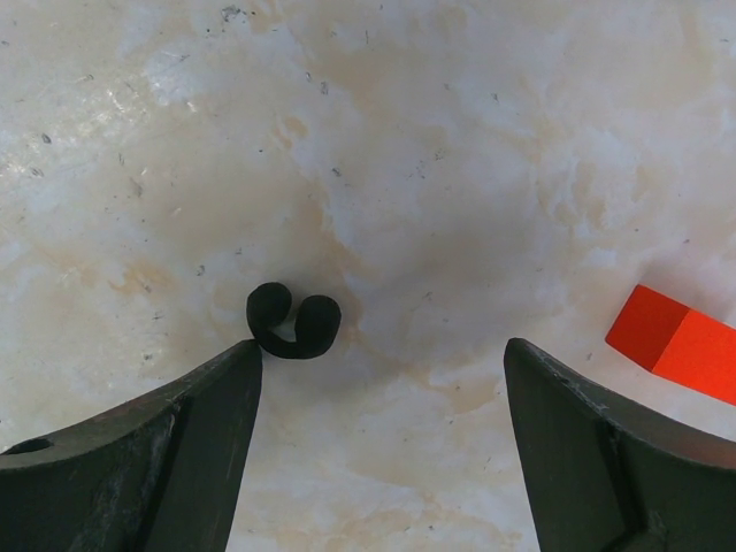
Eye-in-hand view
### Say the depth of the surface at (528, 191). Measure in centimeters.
15.4 centimeters.

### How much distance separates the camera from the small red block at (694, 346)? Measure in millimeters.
157 millimeters.

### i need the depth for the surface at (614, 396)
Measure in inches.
3.7 inches.

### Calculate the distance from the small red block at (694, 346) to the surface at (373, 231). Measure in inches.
4.4 inches.

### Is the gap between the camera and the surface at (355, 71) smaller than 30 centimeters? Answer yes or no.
Yes.

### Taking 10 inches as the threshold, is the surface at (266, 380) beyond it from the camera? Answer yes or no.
No.

